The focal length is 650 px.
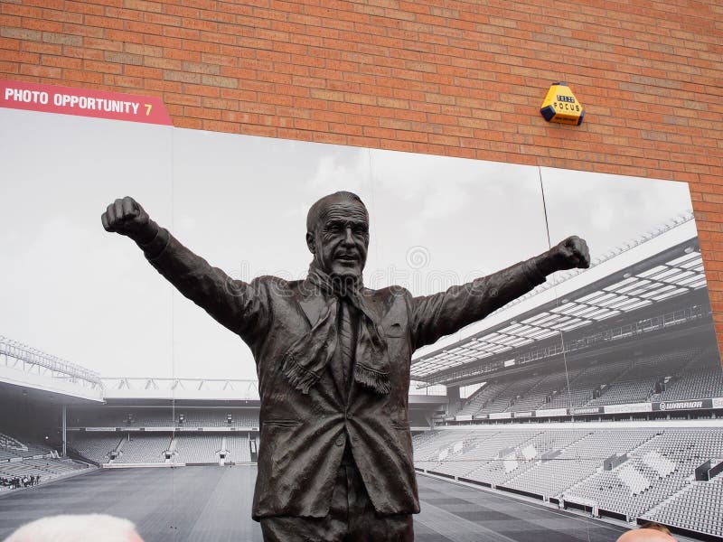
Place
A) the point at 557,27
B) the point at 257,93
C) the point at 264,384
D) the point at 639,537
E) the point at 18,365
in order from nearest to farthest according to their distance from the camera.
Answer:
the point at 639,537 < the point at 264,384 < the point at 18,365 < the point at 257,93 < the point at 557,27

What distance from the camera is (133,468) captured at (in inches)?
119

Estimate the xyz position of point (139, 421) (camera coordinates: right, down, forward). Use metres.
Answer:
(-1.03, 0.70, 3.01)

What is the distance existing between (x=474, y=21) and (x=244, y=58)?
5.06 feet

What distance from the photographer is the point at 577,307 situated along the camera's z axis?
152 inches

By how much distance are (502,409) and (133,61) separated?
276 cm

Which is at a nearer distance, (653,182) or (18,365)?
(18,365)

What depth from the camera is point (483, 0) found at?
420 cm

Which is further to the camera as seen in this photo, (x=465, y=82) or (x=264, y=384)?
(x=465, y=82)

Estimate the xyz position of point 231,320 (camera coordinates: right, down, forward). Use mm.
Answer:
(-368, 140, 1839)

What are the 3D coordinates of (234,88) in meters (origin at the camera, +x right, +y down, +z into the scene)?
(-0.69, -0.99, 3.53)

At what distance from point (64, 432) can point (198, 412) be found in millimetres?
605

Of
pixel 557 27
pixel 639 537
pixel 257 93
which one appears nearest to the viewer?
pixel 639 537

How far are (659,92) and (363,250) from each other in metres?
3.43

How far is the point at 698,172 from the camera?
4359mm

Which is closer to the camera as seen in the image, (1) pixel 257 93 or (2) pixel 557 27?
(1) pixel 257 93

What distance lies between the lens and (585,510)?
138 inches

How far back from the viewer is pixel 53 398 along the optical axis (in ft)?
9.71

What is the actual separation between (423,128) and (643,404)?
207 cm

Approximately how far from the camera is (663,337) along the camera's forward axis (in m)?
3.87

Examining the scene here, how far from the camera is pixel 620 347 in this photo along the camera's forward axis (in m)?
3.86

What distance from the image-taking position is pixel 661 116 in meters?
4.39

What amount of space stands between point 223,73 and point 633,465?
315 centimetres
